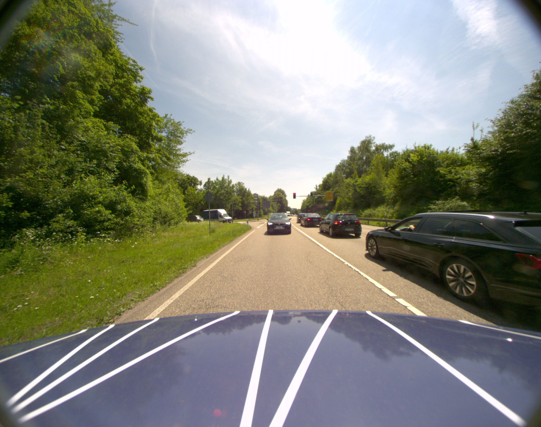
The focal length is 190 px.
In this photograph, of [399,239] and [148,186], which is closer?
[399,239]

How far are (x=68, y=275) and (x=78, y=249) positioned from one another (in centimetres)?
130

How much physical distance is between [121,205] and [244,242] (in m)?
6.13

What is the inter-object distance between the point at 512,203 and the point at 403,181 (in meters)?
9.19

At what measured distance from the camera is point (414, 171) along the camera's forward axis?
2030 cm

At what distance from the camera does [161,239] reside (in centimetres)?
1101

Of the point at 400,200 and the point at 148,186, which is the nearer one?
the point at 148,186

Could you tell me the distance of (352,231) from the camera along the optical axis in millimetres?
10649

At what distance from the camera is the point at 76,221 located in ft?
23.9

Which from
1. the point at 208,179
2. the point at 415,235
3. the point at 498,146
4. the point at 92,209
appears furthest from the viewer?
the point at 208,179

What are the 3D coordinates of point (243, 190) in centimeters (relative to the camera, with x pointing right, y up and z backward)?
(-1119, 987, -7439)

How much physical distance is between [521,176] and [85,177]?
23.2 meters

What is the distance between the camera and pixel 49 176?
624cm

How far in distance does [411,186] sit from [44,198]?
24.7m

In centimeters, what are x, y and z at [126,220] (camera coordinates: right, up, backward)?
(-646, -21, -846)

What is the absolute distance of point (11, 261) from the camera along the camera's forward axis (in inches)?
180

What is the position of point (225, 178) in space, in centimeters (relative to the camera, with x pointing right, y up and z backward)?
(-1593, 1263, -6559)

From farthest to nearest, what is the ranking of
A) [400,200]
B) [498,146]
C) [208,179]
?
[208,179] → [400,200] → [498,146]

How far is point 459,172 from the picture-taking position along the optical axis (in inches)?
632

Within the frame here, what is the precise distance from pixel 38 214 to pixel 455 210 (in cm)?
2321

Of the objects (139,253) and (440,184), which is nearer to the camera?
(139,253)

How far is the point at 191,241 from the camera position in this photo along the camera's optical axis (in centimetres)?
1122

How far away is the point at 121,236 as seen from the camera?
27.6 ft
